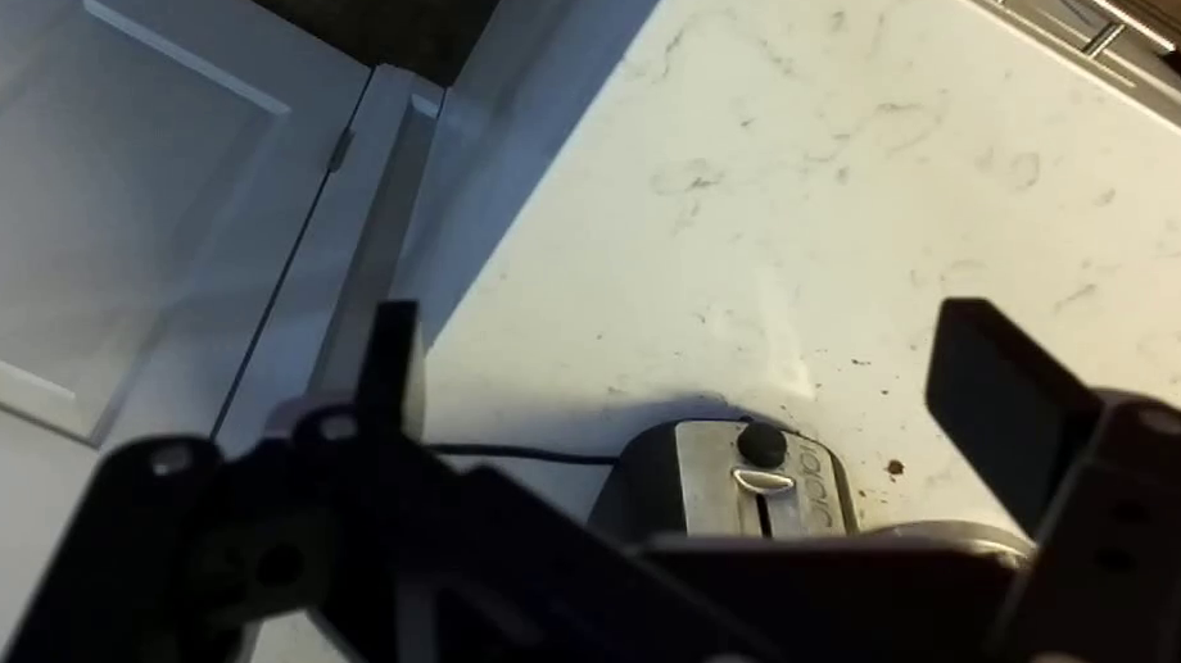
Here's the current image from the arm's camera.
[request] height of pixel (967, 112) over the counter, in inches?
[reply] 0.0 in
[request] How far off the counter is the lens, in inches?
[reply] 18.1 in
